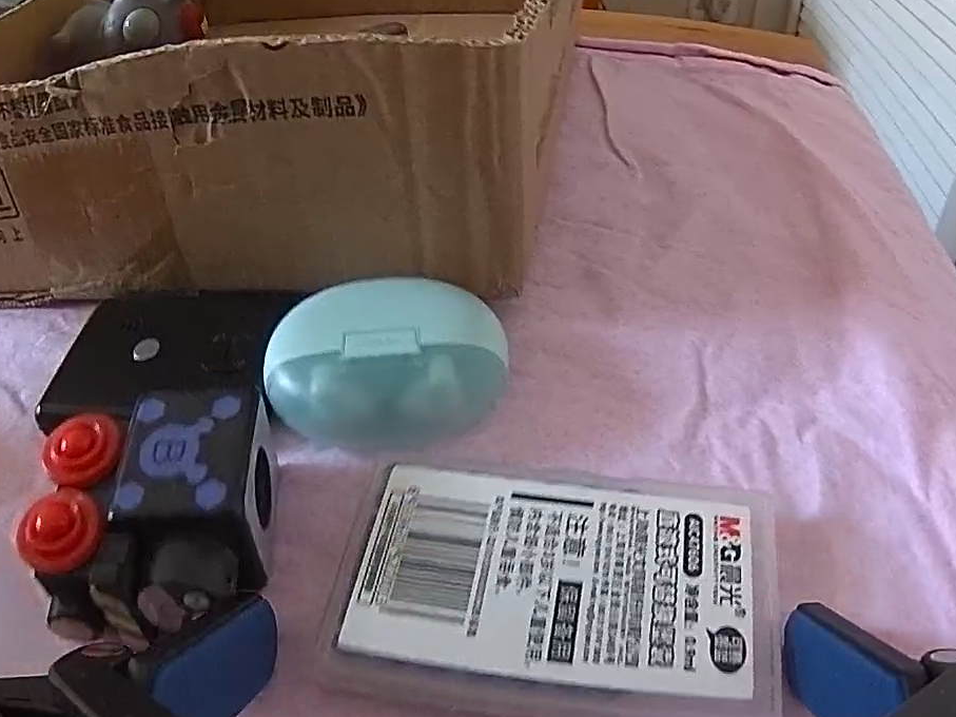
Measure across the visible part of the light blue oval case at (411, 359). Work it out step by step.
True size: about 5.9 cm
Edge pixels: (261, 379), (507, 348)
Size in the image = sqrt((507 - 261)^2 + (379 - 348)^2) = 248 px
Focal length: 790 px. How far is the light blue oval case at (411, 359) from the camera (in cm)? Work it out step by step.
Distance = focal length * true size / size in the image = 790 * 5.9 / 248 = 18.8 cm
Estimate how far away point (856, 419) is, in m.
0.191
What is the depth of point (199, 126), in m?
0.174
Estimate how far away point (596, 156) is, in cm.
28.3
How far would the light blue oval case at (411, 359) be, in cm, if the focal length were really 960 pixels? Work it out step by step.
Distance = focal length * true size / size in the image = 960 * 5.9 / 248 = 22.8 cm
